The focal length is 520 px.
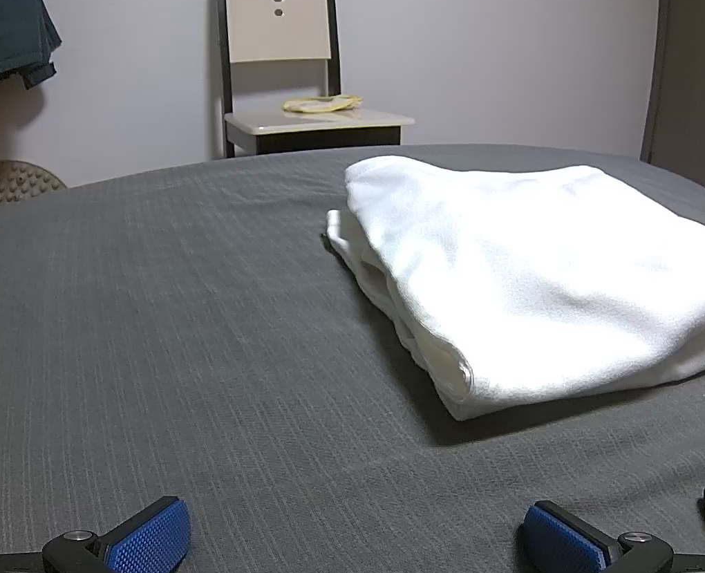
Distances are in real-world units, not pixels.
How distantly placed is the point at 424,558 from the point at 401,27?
1892mm

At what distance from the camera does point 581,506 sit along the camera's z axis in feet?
0.51

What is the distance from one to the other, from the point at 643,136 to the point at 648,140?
46mm

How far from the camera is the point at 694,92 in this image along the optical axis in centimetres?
204.5

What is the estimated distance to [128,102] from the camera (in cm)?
140.5

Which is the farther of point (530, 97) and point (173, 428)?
point (530, 97)

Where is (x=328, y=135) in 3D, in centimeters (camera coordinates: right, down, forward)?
(-6.0, -39.3, 129.3)

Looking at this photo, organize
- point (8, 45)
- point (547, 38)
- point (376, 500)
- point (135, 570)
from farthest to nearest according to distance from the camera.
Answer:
point (547, 38) → point (8, 45) → point (376, 500) → point (135, 570)

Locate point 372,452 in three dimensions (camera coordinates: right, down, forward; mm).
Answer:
(7, 58, 175)

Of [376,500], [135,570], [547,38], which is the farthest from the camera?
[547,38]

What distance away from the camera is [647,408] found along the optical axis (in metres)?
0.20

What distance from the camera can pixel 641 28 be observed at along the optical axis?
211.5cm

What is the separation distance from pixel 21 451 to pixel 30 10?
1217mm

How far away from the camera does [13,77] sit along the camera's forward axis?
118.8 cm

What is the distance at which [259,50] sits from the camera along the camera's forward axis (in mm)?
1472

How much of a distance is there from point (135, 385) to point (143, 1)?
1535 mm

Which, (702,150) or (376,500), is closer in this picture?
(376,500)

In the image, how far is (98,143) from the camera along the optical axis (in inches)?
55.36

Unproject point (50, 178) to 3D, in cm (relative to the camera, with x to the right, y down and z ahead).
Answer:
(-89.0, -36.1, 134.1)

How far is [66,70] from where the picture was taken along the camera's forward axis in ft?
4.18

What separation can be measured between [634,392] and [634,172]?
2.090ft

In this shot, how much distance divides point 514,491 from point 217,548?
0.10 m

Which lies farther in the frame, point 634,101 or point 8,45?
point 634,101
